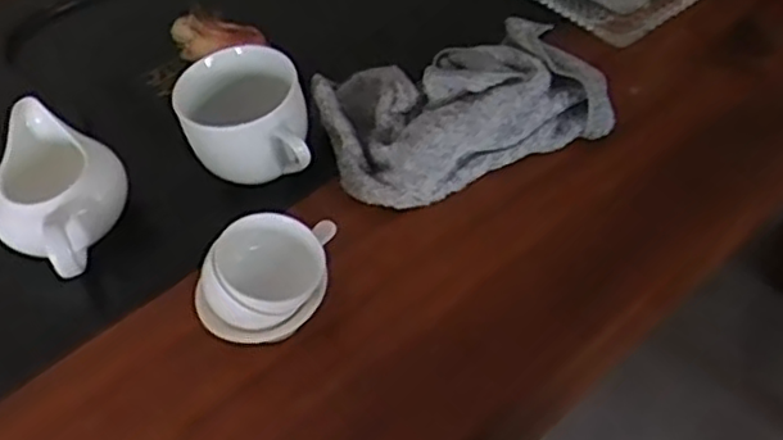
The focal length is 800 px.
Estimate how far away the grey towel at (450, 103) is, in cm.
51.6
